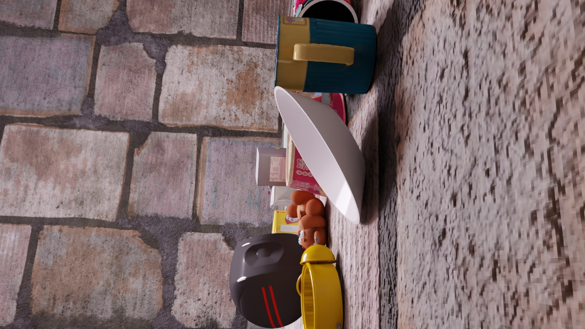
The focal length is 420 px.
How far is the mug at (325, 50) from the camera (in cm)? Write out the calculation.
Endpoints: (276, 54), (375, 54)
Actual size: about 11.0 cm
Size in the image = 375 - 276 = 99 px
Distance from the camera = focal length * actual size / size in the image = 420 * 11.0 / 99 = 46.7 cm
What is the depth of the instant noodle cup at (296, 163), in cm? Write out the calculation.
Endpoints: (323, 93), (296, 188)
Actual size: about 15.6 cm
Size in the image = sqrt((323 - 296)^2 + (188 - 93)^2) = 99 px
Distance from the camera = focal length * actual size / size in the image = 420 * 15.6 / 99 = 66.2 cm
